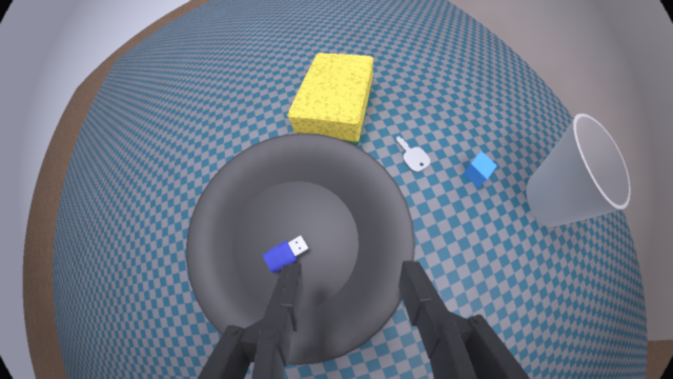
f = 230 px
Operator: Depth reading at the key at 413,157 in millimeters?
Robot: 204mm
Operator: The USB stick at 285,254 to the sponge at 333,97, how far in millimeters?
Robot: 140mm
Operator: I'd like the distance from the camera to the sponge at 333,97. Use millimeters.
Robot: 199mm
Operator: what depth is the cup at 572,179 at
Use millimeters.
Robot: 110mm
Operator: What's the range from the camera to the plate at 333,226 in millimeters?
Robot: 186mm
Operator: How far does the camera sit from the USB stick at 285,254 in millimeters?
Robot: 170mm
